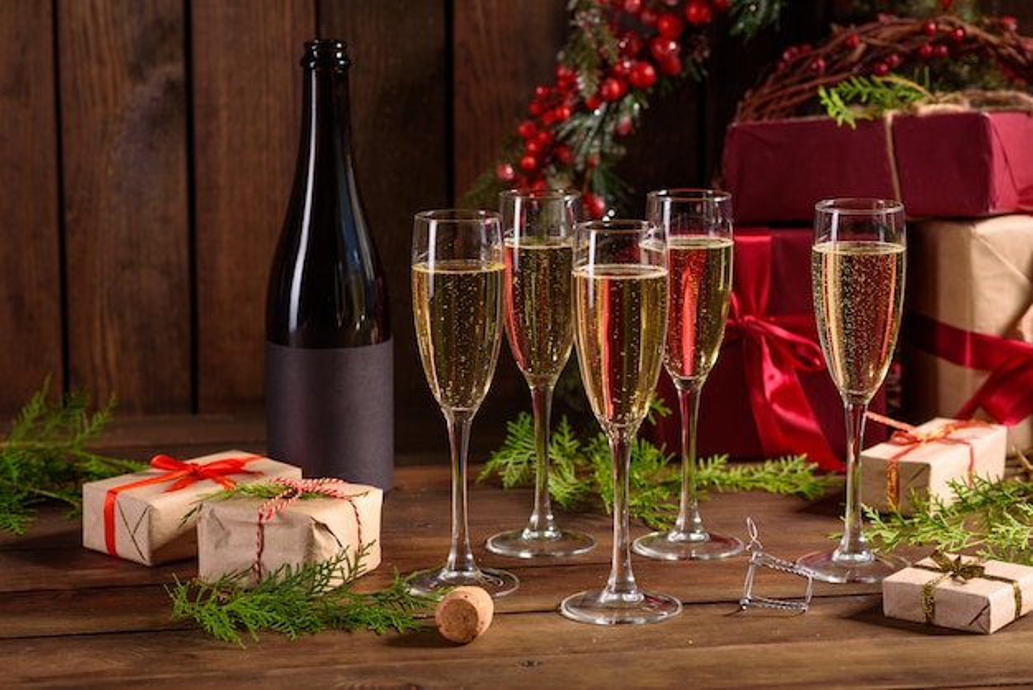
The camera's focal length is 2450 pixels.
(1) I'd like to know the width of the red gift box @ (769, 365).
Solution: 0.16 m.
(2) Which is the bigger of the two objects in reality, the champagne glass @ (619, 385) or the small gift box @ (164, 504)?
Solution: The champagne glass.
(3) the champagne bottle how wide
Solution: 0.08 m.
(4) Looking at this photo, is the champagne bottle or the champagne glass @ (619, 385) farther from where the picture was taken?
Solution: The champagne bottle.
